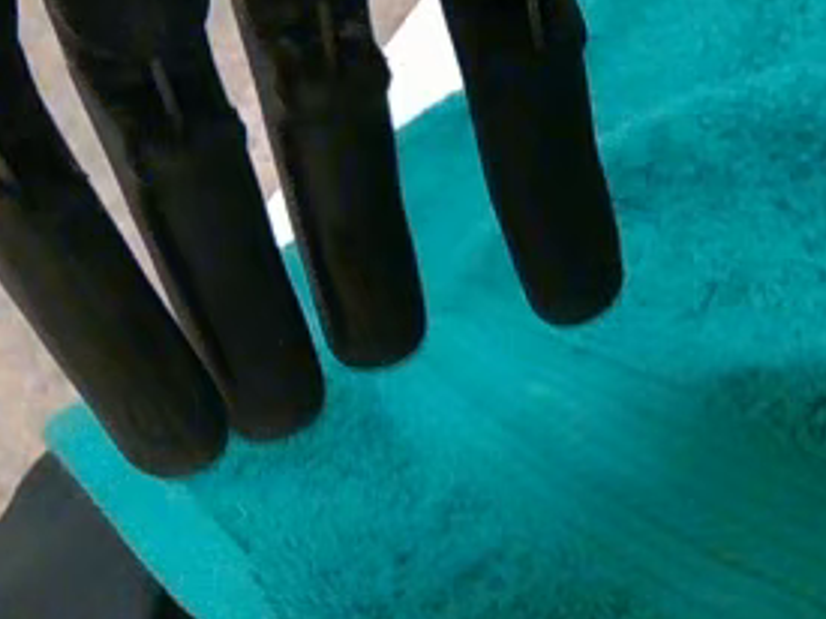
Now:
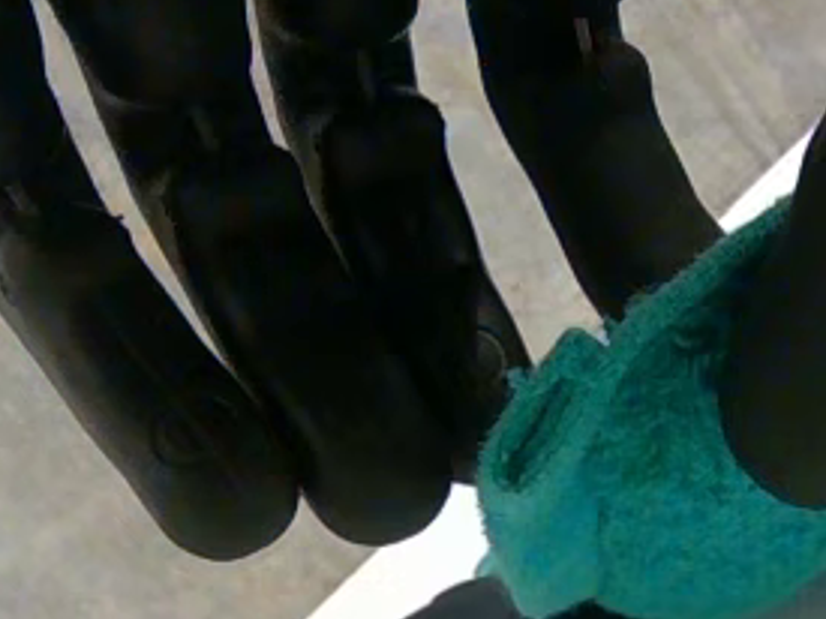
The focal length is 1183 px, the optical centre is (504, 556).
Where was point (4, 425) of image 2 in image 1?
out of view
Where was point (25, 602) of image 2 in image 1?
out of view
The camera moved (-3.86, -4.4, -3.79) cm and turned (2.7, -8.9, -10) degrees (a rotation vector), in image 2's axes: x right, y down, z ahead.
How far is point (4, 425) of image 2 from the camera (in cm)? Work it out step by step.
In image 1: out of view, so can't triangulate
Depth ≈ 56.2 cm
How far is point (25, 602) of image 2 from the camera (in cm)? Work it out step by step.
In image 1: out of view, so can't triangulate
Depth ≈ 58.9 cm
